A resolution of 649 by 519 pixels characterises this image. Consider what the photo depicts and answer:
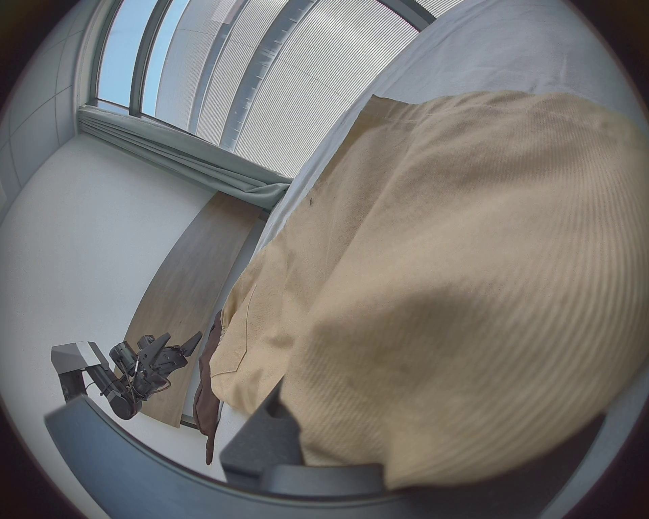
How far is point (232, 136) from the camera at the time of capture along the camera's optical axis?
0.971 metres

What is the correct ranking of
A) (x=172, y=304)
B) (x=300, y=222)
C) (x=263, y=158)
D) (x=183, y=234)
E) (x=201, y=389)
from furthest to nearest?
(x=263, y=158), (x=183, y=234), (x=172, y=304), (x=201, y=389), (x=300, y=222)

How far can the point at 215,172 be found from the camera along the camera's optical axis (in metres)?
1.024

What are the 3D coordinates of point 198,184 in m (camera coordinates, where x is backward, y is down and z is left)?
(-1.102, -0.577, 0.962)

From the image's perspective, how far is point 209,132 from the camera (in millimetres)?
941

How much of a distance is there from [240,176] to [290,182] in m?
0.351

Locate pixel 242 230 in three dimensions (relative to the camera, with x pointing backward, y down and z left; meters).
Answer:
(-1.156, -0.205, 0.571)

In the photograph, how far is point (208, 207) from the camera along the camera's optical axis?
1.084 metres

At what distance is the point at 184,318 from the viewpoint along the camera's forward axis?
0.724 metres

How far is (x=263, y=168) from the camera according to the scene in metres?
1.067

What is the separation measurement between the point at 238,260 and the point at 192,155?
82.7 cm

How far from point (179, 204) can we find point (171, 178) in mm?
301

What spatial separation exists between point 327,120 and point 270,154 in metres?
0.438

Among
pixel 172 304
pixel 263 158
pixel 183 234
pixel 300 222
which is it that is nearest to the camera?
pixel 300 222

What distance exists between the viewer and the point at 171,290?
0.748m

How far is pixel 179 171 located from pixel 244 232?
69.8cm

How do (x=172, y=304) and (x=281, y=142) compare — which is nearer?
(x=172, y=304)

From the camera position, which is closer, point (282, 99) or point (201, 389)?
point (201, 389)

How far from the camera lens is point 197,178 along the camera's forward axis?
102.6cm

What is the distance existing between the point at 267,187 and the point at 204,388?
1137 millimetres

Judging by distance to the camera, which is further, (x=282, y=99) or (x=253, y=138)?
(x=253, y=138)

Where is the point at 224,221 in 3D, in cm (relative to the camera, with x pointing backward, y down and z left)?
(-110.9, -26.9, 69.4)

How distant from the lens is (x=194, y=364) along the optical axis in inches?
25.66
